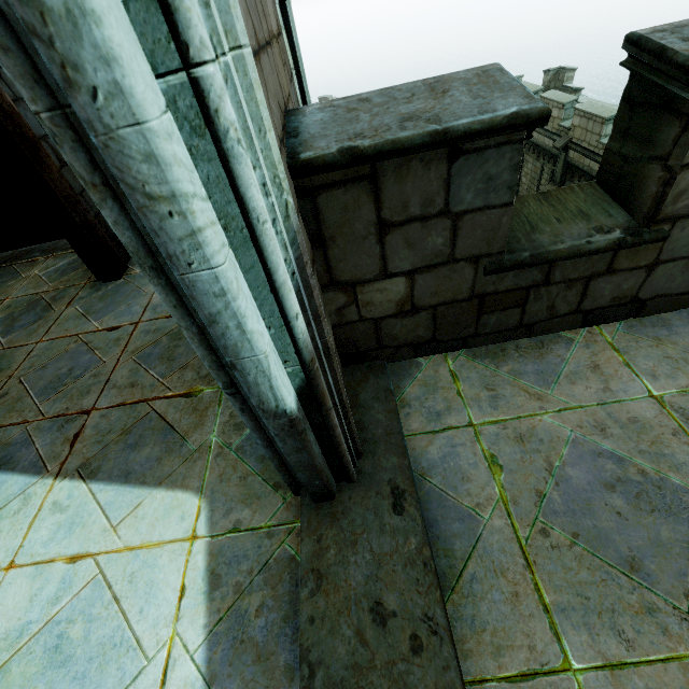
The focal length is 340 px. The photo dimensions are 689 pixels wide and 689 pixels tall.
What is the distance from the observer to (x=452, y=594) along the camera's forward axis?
170 cm

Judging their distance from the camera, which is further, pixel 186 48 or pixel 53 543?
pixel 53 543

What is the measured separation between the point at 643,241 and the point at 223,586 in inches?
128

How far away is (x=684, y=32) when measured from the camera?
6.07ft

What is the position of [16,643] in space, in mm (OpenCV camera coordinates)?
(-1782, 1624, 1873)

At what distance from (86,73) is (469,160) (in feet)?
5.53

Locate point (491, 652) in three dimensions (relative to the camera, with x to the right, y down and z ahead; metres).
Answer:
(0.65, 1.37, 1.53)

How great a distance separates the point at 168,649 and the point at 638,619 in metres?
2.23

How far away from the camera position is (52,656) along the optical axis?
1805 millimetres

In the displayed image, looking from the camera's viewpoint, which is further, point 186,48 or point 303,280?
point 303,280

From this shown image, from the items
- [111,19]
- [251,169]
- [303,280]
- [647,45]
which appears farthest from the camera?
[647,45]

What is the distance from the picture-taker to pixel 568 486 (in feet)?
6.41

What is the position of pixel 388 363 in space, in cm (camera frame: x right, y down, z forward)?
(36, 15, 283)

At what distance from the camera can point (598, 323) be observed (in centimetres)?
272

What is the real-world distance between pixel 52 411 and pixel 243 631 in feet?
8.75

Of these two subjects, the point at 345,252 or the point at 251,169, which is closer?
the point at 251,169

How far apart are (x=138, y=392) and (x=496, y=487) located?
2.97 meters

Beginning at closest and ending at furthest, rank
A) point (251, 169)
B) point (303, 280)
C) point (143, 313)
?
point (251, 169) < point (303, 280) < point (143, 313)

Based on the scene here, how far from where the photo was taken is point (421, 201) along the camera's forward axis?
75.7 inches

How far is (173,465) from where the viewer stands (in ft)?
8.18

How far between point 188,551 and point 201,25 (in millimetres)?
2406

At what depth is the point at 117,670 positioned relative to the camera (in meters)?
1.72

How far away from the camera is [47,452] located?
2779mm
